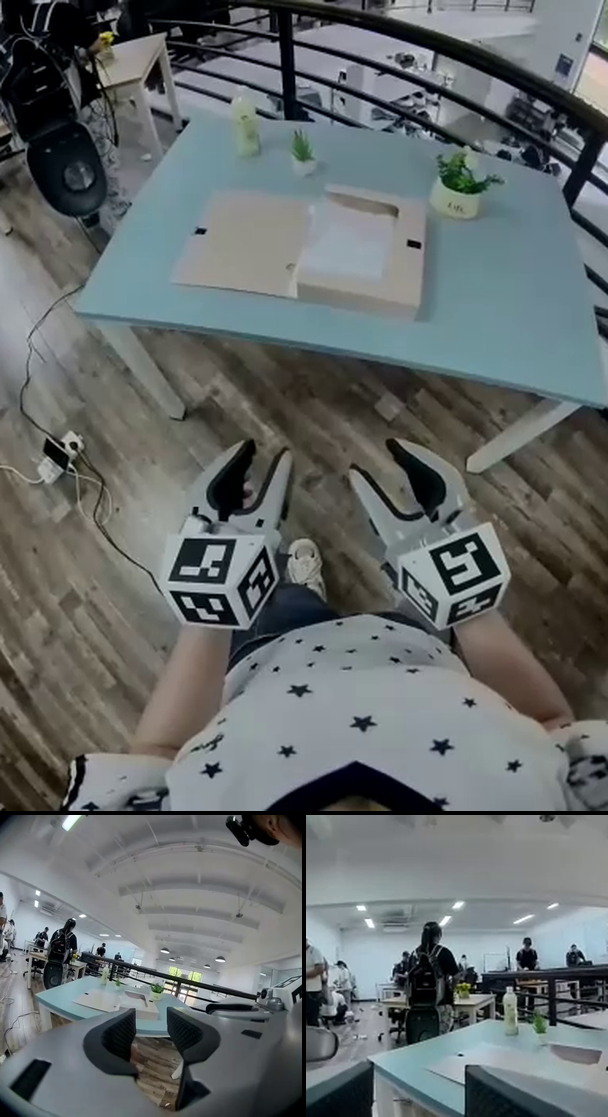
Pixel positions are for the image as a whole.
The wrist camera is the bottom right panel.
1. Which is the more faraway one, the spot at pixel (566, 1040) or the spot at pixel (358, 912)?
The spot at pixel (358, 912).
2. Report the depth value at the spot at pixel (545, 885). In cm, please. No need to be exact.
321 centimeters.
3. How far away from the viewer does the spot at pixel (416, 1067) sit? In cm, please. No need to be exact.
62 centimeters.
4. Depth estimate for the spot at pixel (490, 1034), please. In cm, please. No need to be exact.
95 centimeters.
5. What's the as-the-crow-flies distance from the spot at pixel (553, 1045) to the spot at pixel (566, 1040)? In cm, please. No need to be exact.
21 centimeters.
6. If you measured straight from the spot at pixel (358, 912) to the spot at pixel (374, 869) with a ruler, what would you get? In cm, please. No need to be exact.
203 centimeters.
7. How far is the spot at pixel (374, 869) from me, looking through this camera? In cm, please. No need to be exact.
265 centimeters.
